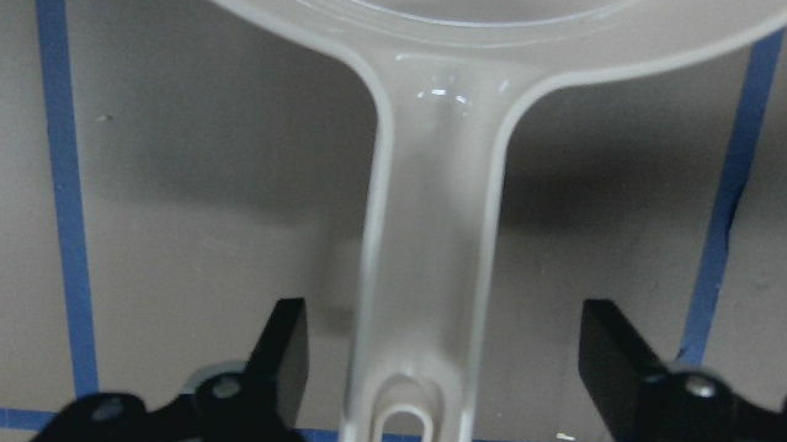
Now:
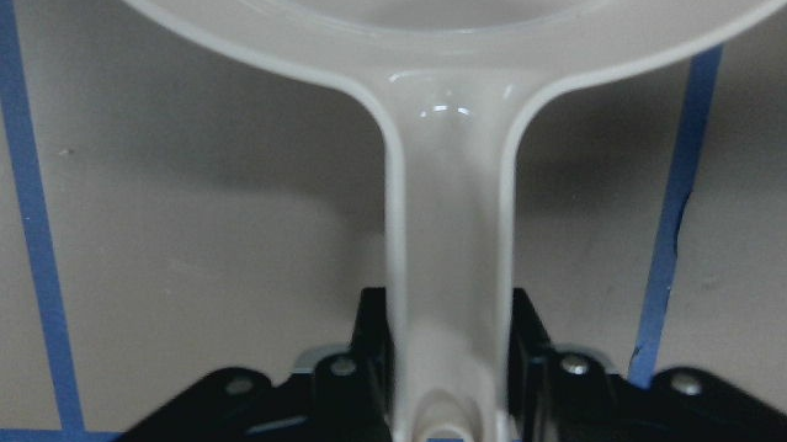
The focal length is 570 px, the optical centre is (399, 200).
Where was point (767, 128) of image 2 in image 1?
out of view
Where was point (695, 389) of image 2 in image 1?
on the gripper
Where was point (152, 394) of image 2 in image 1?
[174, 378]
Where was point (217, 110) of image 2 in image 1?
[260, 81]
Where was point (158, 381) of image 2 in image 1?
[181, 363]
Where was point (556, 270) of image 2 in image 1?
[601, 262]
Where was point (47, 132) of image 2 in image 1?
[86, 98]
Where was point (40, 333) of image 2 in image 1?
[63, 307]
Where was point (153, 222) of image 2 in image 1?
[187, 195]
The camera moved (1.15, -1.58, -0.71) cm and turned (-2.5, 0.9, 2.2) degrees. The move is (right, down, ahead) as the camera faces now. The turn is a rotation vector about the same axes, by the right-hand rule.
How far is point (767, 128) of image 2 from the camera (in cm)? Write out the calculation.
Same point in image 1: out of view, so can't triangulate
Estimated depth ≈ 20.7 cm
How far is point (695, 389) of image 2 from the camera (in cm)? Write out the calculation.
Same point in image 1: it moves with the camera, so can't triangulate
Estimated depth ≈ 9.9 cm
